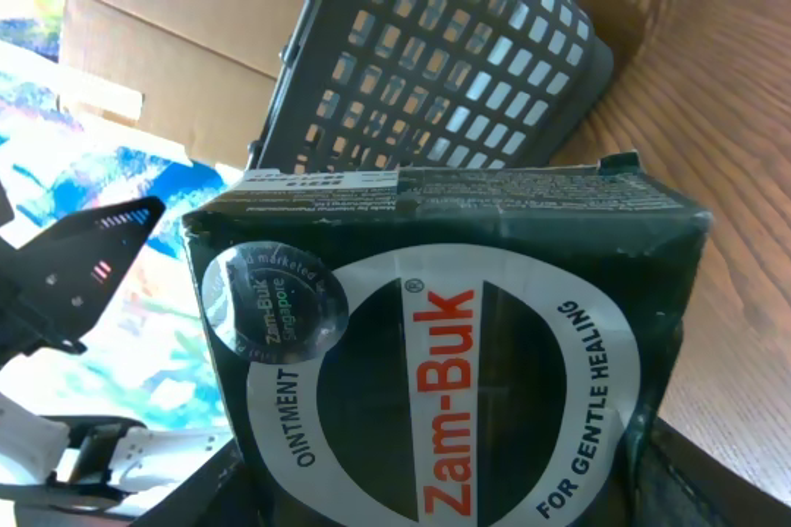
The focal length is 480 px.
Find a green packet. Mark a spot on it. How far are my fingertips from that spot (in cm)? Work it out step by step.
Where the fingertips would meet: at (426, 435), depth ~ 9.5 cm
Green packet: at (443, 305), depth ~ 6.6 cm
Forward = object depth - fingertip depth = 6.6 - 9.5 = -2.9 cm
Right of the fingertips ~ 0.2 cm
Down from the fingertips ~ -2.9 cm
Total distance = sqrt(forward**2 + right**2 + down**2) = sqrt((-2.9)**2 + 0.2**2 + (-2.9)**2) = 4.1 cm
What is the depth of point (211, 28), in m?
0.770
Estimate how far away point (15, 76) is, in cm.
78.9
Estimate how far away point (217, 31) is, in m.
0.775
